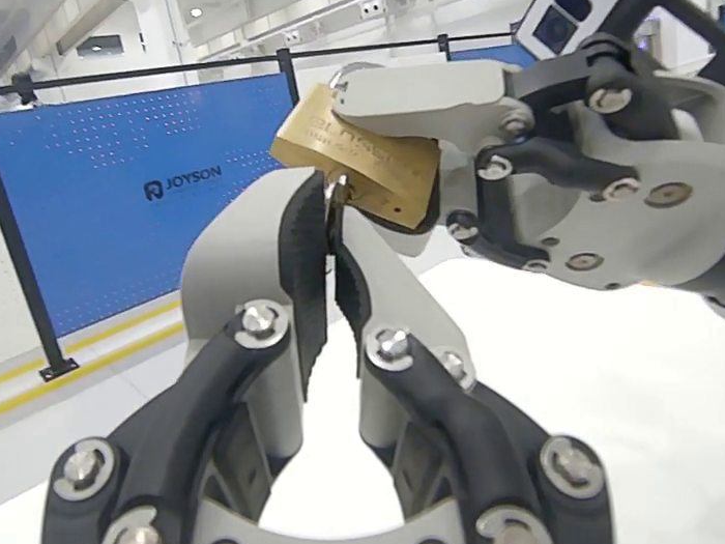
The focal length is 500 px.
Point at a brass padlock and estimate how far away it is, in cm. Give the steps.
Pixel: (393, 175)
Opposite edges: (287, 118), (432, 192)
Size in the image = sqrt((432 - 287)^2 + (192 - 118)^2) = 163 px
Real size ≈ 4.7 cm
Depth = focal length * real size / size in the image = 500 * 4.7 / 163 = 14.4 cm
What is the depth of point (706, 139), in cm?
14.0
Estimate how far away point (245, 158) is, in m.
2.514
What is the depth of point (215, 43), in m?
6.906
